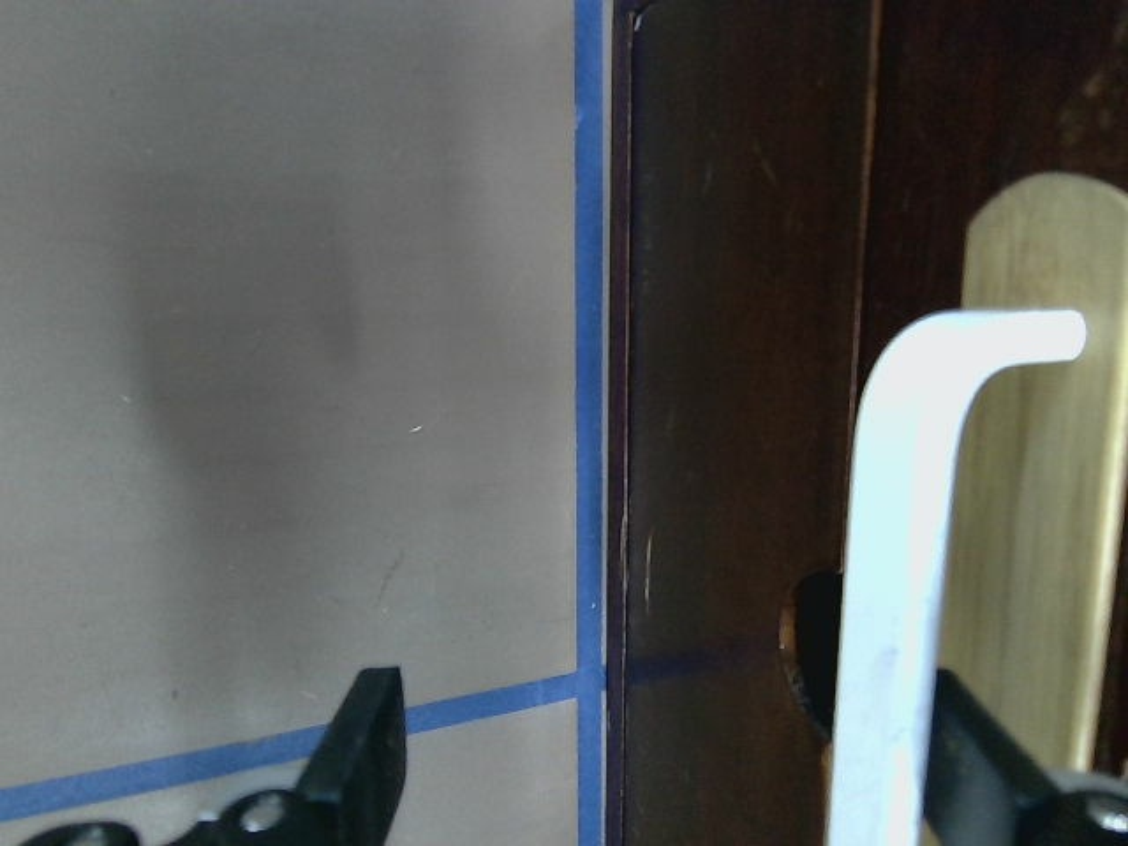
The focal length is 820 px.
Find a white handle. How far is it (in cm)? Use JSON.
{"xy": [929, 374], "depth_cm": 11.5}
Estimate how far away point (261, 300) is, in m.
0.229
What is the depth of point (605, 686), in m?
0.291
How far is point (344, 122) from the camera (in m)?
0.230
